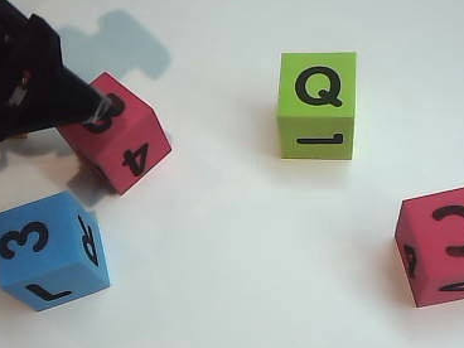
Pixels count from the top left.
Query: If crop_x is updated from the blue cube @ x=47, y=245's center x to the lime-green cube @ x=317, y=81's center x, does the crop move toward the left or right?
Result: Right
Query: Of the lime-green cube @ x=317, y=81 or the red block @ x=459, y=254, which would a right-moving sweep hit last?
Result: The red block
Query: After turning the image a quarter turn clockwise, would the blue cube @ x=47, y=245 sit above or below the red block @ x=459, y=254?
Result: Above
